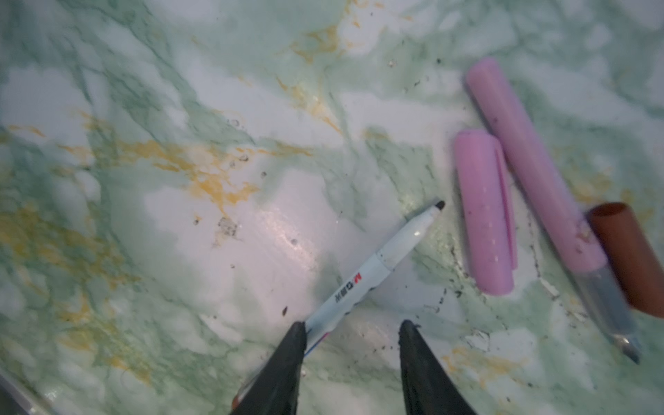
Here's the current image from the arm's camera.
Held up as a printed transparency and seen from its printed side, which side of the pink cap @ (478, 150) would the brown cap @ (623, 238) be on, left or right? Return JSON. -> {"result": "right"}
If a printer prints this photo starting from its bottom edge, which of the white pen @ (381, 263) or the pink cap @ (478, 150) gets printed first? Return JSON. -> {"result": "the white pen"}
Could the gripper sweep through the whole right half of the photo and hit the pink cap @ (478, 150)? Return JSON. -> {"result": "yes"}
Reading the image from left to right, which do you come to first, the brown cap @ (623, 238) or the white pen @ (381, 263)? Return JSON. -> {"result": "the white pen"}
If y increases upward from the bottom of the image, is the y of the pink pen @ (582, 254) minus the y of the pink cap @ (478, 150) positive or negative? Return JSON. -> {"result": "negative"}
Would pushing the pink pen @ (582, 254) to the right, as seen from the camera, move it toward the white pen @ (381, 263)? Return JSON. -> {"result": "no"}
